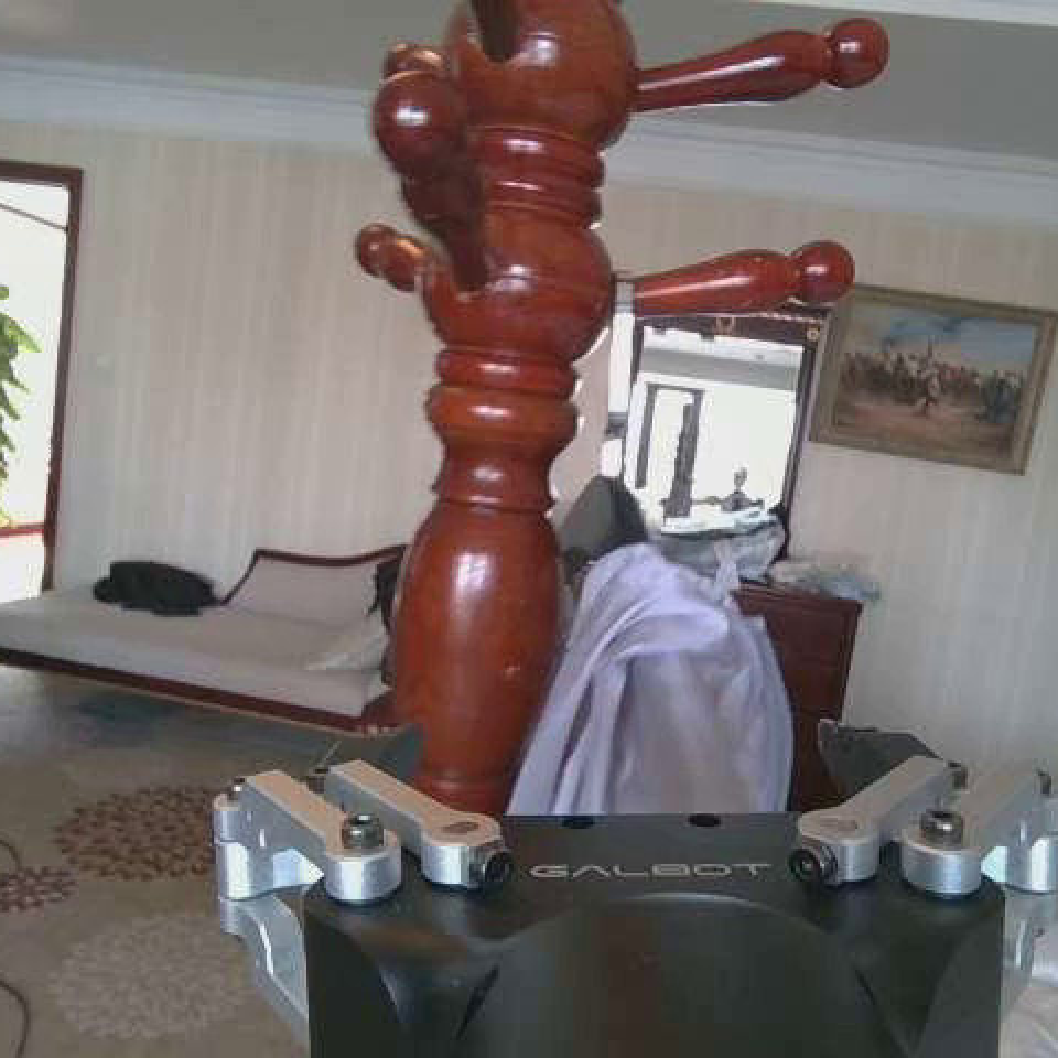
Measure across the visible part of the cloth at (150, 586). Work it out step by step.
Real size ≈ 43.3 cm
Opposite edges: (107, 577), (215, 600)
Size in pixels = √((215 − 107)² + (600 − 577)²) = 110 px
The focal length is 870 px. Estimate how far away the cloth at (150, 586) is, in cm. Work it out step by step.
Distance from the camera = focal length × real size ÷ size in pixels = 870 × 43.3 ÷ 110 = 342.5 cm
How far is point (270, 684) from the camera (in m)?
2.951
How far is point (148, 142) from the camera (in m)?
3.619
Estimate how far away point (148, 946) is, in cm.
201.0
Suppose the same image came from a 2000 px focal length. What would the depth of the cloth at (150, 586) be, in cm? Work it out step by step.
Distance from the camera = focal length × real size ÷ size in pixels = 2000 × 43.3 ÷ 110 = 787.3 cm
